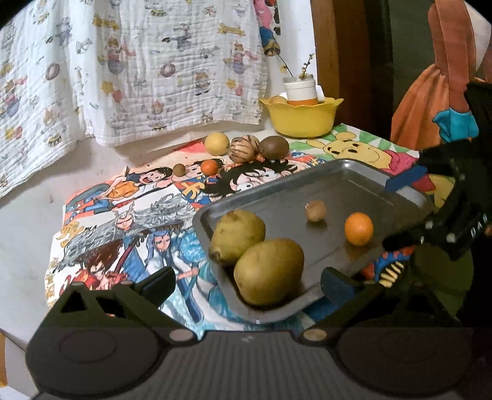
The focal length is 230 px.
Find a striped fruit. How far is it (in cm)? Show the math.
Location: (244, 148)
Edges: (229, 150), (254, 150)
Size in pixels = 254 - 229 = 25 px
True size ~ 5.1 cm
Depth = focal length * true size / size in pixels = 230 * 5.1 / 25 = 46.9 cm
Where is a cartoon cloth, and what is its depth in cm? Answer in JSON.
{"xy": [129, 215], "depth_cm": 34.2}
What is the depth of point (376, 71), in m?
0.58
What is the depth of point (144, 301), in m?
0.08
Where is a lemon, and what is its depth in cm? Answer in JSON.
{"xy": [216, 143], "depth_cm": 49.1}
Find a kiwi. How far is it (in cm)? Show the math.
Location: (273, 147)
Edges: (257, 148), (289, 148)
Size in pixels = 289 - 257 = 32 px
True size ~ 6.6 cm
Depth = focal length * true size / size in pixels = 230 * 6.6 / 32 = 47.4 cm
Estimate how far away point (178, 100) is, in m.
0.46
